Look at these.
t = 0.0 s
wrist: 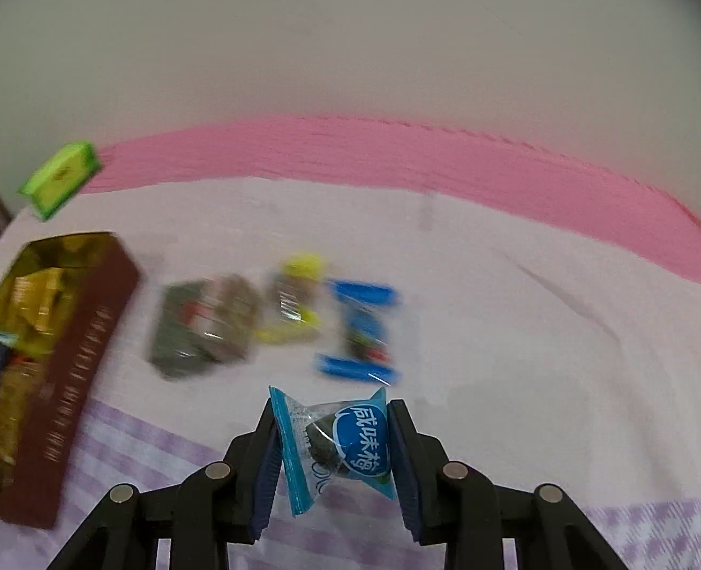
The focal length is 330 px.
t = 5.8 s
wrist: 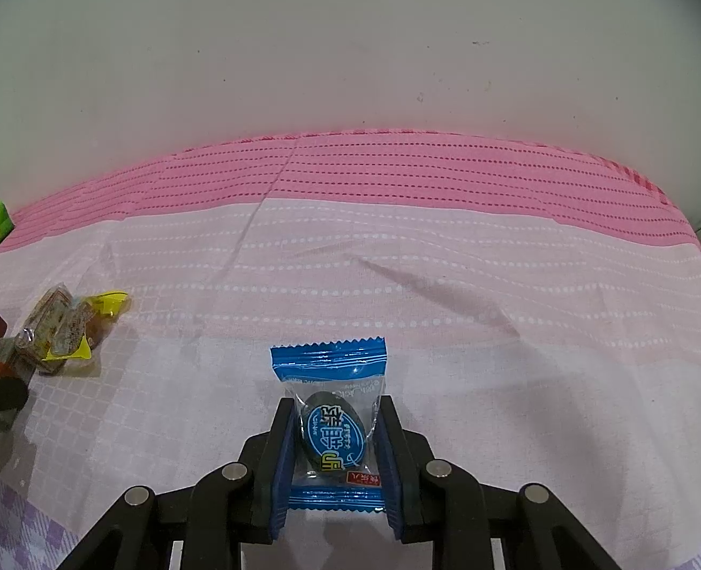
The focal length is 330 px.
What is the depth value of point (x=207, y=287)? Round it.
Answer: 18 cm
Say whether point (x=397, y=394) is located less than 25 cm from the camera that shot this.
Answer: yep
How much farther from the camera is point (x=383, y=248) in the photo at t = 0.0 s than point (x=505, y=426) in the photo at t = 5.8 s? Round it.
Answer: 13 cm
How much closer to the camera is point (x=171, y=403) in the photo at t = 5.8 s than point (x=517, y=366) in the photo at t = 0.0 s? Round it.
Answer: 6 cm
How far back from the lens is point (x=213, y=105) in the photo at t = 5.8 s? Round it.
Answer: 32 cm
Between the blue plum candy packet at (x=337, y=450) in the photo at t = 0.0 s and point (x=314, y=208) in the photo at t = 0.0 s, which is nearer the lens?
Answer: the blue plum candy packet at (x=337, y=450) in the photo at t = 0.0 s
